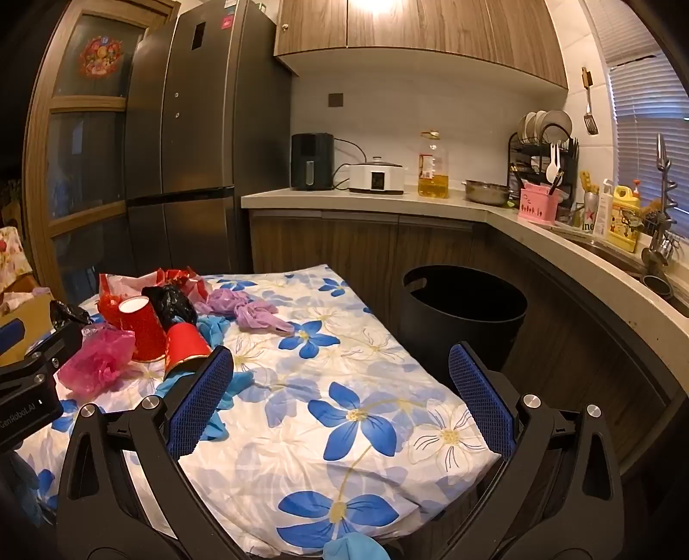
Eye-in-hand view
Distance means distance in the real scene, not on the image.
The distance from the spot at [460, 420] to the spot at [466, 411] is 0.015 m.
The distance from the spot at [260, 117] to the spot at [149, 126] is 0.559 m.
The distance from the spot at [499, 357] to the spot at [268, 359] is 0.343 m.
